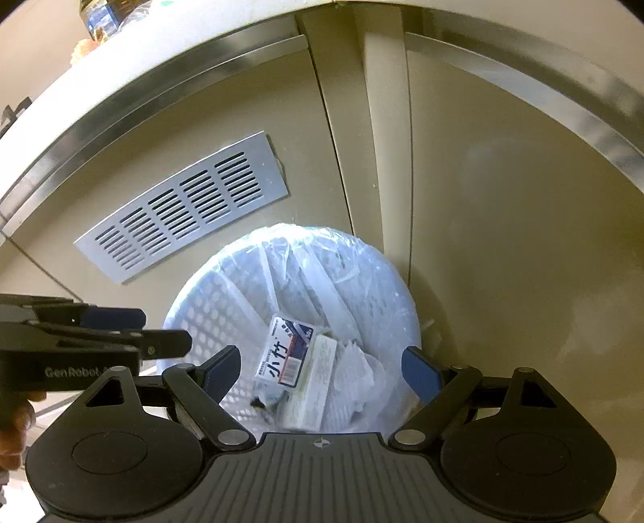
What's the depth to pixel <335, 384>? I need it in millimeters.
Approximately 350 mm.
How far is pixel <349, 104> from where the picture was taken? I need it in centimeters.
Approximately 25.0 cm.
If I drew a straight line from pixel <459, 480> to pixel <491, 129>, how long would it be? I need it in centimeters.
Approximately 16.1 cm.
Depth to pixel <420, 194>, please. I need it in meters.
Approximately 0.252 m.
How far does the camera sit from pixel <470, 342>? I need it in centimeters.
Approximately 26.9 cm.
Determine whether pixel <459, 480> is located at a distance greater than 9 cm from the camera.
No.
